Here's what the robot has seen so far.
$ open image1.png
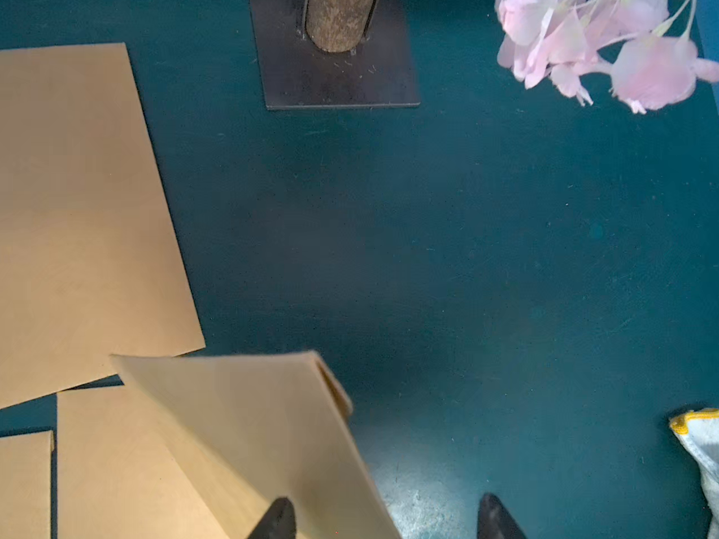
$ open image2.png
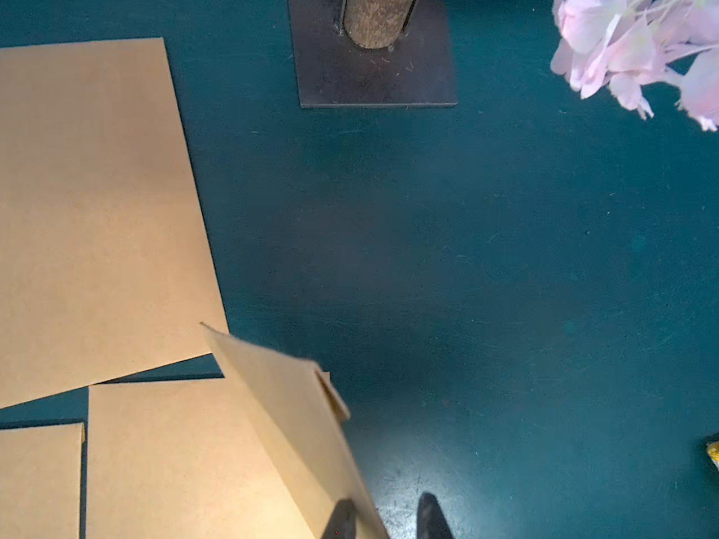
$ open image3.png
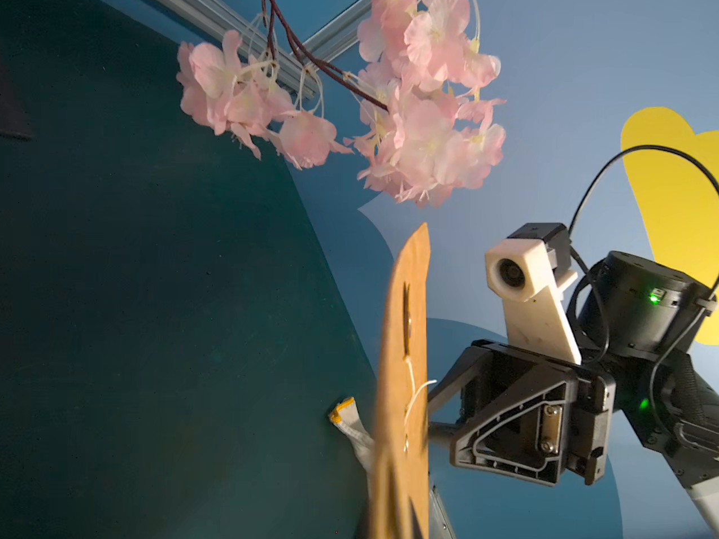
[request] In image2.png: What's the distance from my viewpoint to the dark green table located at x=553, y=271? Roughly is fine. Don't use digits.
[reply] Thirty-five centimetres
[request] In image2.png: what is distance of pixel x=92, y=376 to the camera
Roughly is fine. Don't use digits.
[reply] Twenty-eight centimetres
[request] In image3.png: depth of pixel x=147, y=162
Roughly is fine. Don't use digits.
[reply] Forty-one centimetres
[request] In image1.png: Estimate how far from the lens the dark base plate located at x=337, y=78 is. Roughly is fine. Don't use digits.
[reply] Thirty-five centimetres
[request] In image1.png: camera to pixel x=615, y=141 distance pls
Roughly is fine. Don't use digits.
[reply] Forty-two centimetres
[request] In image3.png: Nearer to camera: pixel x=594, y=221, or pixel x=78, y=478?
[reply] Pixel x=78, y=478
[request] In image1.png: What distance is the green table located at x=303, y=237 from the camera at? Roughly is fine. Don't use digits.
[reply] Thirty-three centimetres
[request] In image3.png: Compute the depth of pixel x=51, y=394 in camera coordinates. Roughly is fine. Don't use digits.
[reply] Twenty-six centimetres
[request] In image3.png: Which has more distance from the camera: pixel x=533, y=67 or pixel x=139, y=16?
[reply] Pixel x=533, y=67
